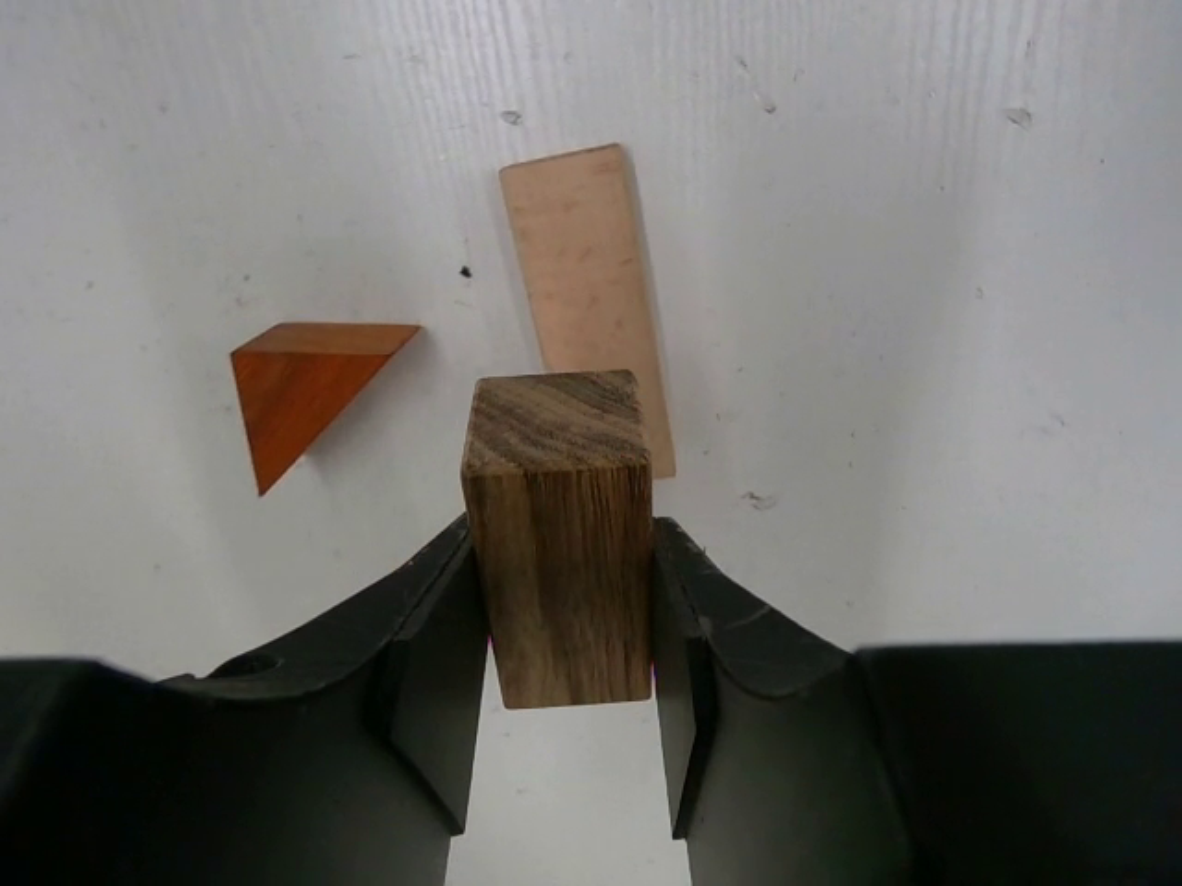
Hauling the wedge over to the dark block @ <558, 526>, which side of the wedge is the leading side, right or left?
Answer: Right
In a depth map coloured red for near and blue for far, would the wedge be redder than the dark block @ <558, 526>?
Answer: No
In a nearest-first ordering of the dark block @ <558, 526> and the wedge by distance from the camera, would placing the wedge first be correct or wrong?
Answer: Wrong
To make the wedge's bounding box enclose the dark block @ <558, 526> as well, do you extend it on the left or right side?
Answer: Right
